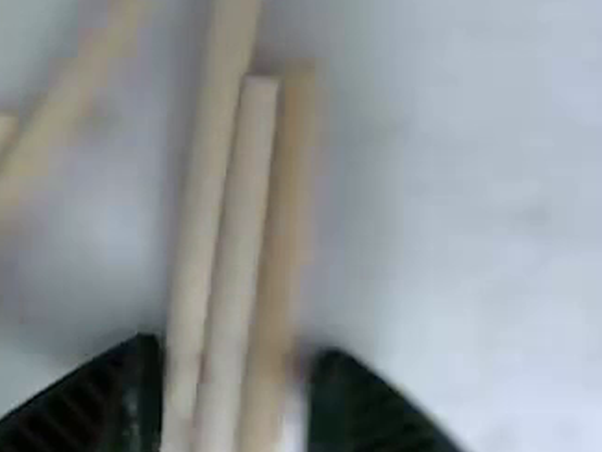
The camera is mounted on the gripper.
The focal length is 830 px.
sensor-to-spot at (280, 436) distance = 0.147 meters
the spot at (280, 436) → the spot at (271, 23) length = 0.070 meters
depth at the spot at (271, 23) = 0.130 meters
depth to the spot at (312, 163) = 0.135 meters
